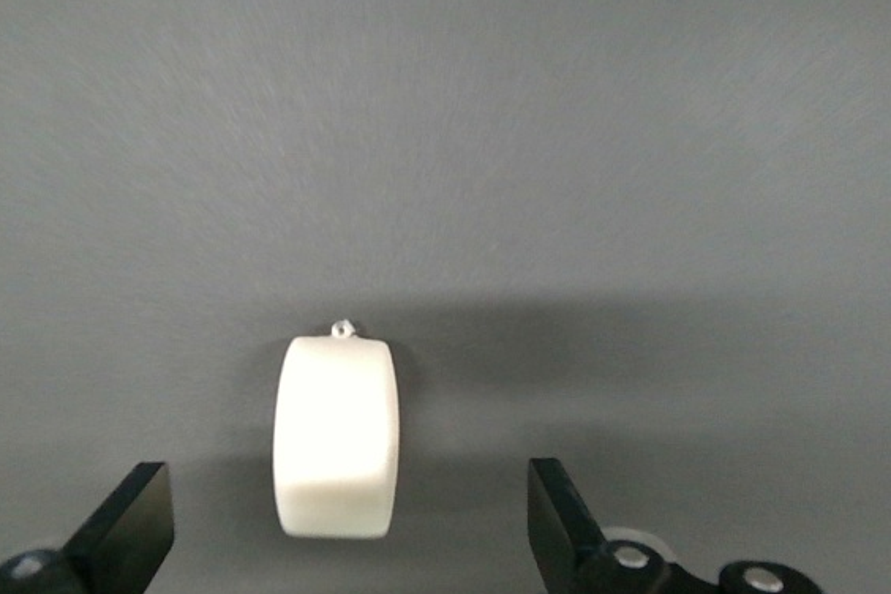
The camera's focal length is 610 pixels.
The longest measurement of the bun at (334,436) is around 6.7 cm.
